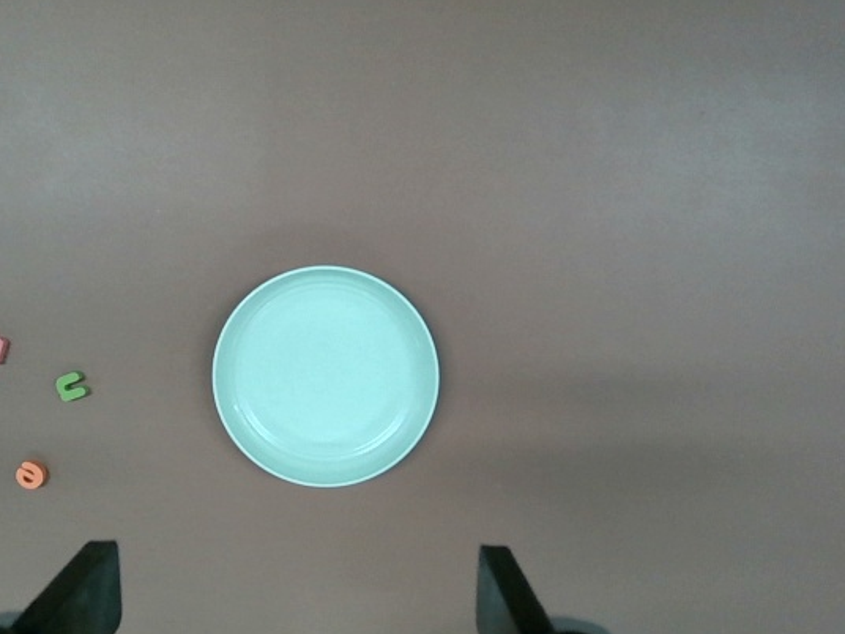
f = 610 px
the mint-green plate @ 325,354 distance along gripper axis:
39.2cm.
